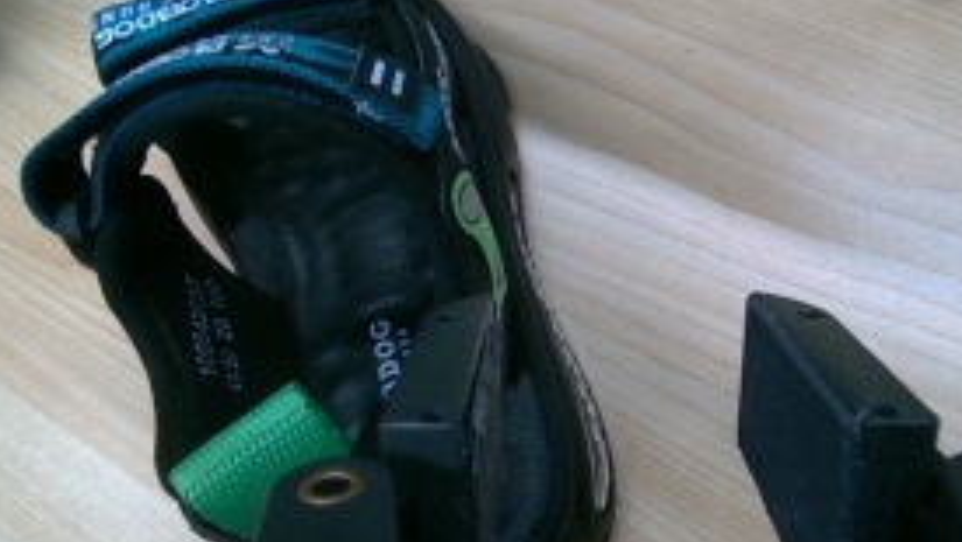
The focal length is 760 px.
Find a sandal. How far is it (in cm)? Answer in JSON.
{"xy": [295, 71], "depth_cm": 12.3}
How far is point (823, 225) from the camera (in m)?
0.19
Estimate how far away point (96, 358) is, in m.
0.21
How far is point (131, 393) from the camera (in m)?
0.21
